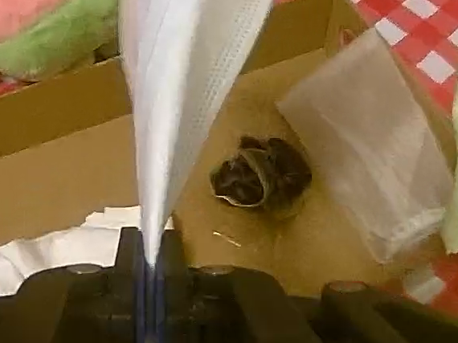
Which side of the dark scrunchie, right or left in the camera view, faces away from the translucent pouch?

Left

To drag a cursor across this photo from the dark scrunchie to the translucent pouch, which way would you move the mouse, left or right?

Right

